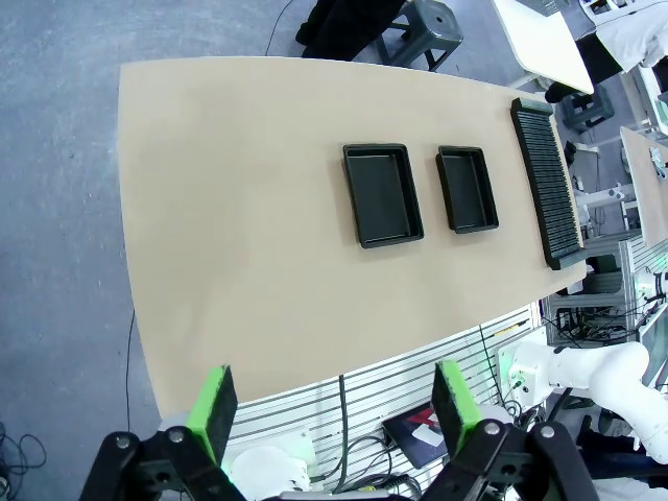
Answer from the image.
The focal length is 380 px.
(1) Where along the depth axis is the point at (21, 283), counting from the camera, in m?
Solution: 1.061 m.
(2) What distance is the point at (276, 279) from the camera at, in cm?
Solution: It's roughly 60.6 cm from the lens.
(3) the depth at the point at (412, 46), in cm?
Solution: About 158.5 cm from the camera.
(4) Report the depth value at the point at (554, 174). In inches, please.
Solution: Depth: 37.2 in.
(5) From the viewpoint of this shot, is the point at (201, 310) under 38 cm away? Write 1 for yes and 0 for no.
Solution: 0
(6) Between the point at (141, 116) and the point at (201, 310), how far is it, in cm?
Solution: They're about 33.1 cm apart.
